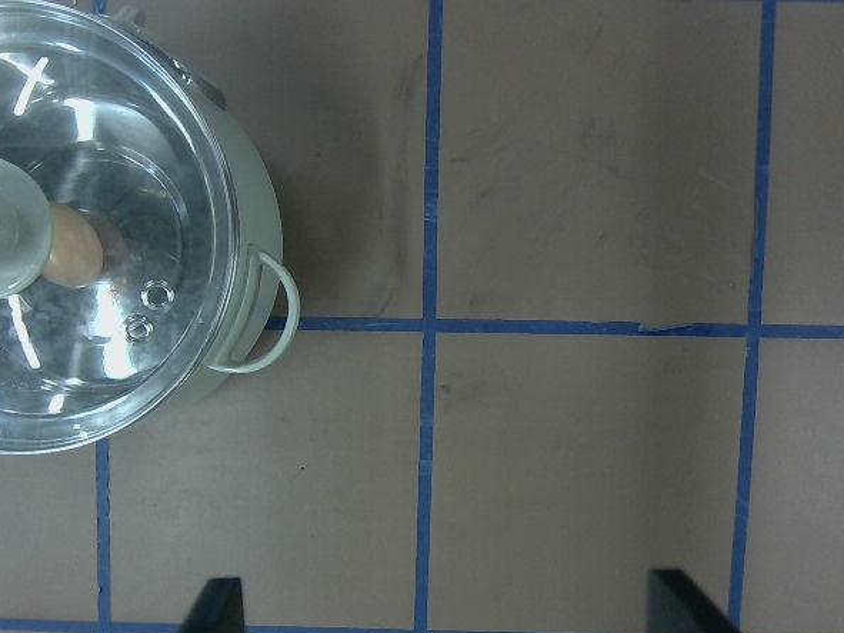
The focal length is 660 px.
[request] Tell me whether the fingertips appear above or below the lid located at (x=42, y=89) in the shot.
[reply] Below
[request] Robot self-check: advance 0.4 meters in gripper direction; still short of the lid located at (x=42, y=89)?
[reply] No
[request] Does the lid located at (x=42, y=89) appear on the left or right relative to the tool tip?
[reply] Left!
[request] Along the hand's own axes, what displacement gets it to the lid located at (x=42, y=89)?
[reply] 0.225 meters left, 0.190 meters up, 0.260 meters forward
